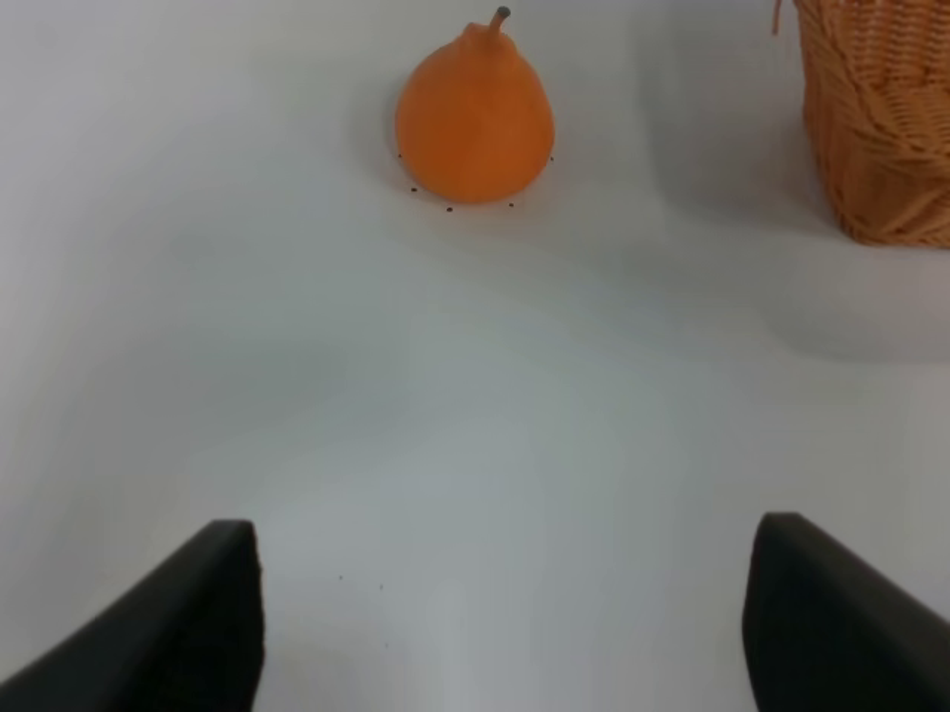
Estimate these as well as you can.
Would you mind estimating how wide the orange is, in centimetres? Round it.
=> 8 centimeters
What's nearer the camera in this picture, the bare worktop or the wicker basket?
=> the wicker basket
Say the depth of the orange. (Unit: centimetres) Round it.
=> 44 centimeters
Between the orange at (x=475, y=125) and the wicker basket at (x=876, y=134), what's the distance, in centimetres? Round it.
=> 18 centimeters
